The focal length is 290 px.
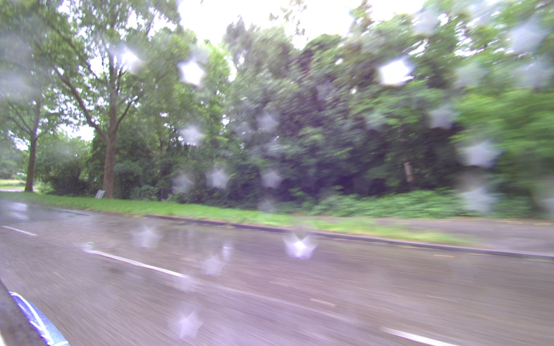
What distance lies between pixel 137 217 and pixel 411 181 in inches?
603

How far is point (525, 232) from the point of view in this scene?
658cm

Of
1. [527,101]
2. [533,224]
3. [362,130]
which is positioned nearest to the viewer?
[533,224]

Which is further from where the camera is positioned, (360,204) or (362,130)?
(362,130)

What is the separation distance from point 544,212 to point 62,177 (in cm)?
4545

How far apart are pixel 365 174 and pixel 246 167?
6325 mm

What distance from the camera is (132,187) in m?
27.9

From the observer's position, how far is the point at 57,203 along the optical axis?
608 inches

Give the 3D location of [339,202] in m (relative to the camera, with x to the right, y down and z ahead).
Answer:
(2.60, 1.20, 12.36)

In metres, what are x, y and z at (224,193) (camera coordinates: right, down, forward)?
(-3.48, 1.33, 19.63)

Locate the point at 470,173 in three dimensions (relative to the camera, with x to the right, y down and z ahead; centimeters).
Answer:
(876, 0, 1349)

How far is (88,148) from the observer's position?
3532 cm

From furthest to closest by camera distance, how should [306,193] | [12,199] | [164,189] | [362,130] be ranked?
[164,189]
[12,199]
[306,193]
[362,130]

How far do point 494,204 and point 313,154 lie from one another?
6.74m

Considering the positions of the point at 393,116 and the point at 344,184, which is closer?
the point at 393,116

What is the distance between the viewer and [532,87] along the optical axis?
8.33 meters

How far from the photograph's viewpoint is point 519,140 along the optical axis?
28.1 ft

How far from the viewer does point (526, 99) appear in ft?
29.4

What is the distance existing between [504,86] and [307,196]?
8.55 meters

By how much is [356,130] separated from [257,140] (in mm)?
6188

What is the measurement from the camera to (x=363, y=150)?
649 inches

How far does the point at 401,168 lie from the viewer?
45.5 ft

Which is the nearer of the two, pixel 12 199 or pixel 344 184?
pixel 344 184
